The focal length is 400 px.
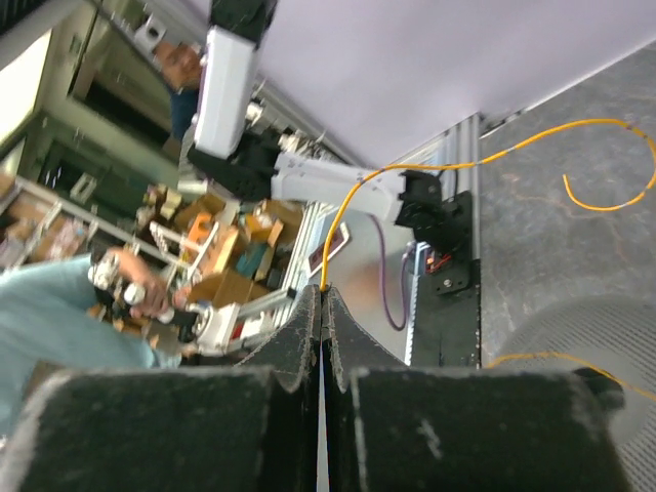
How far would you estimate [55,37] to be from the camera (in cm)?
461.3

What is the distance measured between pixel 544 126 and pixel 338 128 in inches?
17.10

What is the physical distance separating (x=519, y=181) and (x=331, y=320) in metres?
0.629

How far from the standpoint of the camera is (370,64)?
77.9 centimetres

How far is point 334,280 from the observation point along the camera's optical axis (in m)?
0.911

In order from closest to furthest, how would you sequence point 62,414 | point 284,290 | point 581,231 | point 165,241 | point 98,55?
point 62,414
point 581,231
point 284,290
point 165,241
point 98,55

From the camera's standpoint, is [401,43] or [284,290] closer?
[401,43]

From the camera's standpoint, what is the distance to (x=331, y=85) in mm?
837

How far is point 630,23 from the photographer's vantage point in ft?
2.067

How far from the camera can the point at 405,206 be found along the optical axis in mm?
583

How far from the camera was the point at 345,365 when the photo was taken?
79mm

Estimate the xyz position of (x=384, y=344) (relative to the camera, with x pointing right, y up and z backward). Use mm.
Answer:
(13, -22, -91)

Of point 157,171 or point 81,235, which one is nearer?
point 81,235

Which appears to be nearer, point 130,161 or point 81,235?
point 81,235

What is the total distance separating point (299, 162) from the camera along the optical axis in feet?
1.922

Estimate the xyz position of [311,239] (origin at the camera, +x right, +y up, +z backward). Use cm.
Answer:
(-4.2, 2.0, -111.1)

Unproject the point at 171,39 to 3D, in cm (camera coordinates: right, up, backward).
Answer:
(-31.2, 41.8, -80.0)

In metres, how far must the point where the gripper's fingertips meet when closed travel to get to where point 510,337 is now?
0.373

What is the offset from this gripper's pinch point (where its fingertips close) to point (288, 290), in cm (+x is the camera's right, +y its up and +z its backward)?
(-9.2, -9.1, -85.3)

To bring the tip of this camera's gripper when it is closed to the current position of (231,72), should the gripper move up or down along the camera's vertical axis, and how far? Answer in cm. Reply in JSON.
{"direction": "up", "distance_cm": 21.6}

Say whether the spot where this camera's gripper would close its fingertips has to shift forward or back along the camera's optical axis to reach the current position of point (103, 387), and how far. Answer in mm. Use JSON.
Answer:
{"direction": "back", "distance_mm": 116}

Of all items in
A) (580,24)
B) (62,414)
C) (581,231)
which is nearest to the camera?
(62,414)

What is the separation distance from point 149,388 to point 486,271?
624 mm

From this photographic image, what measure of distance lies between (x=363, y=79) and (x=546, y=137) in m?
0.366

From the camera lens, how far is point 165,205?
5.051 metres

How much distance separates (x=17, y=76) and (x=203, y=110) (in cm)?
510.8

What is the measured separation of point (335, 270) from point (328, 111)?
0.360 meters
